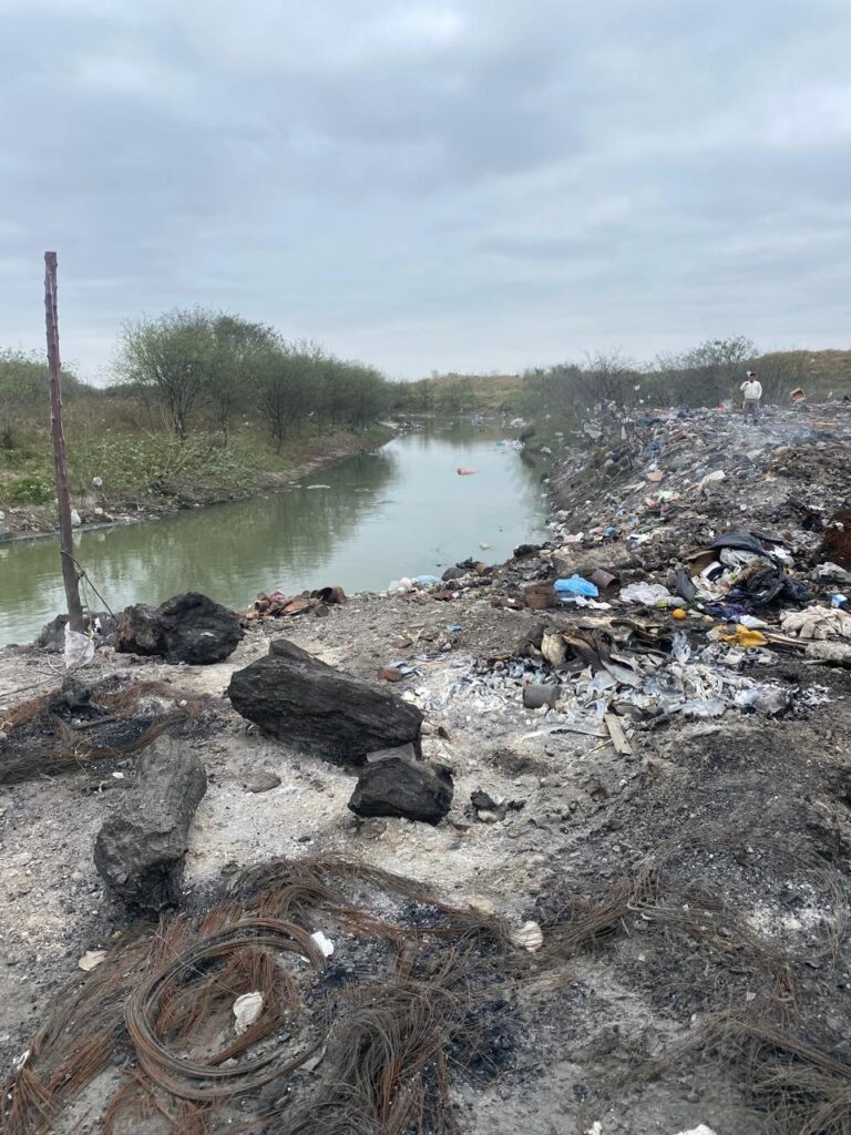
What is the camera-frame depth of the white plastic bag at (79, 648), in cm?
639.8
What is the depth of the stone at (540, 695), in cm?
523.4
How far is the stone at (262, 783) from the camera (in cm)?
434.8
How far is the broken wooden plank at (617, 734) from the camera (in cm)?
464.8
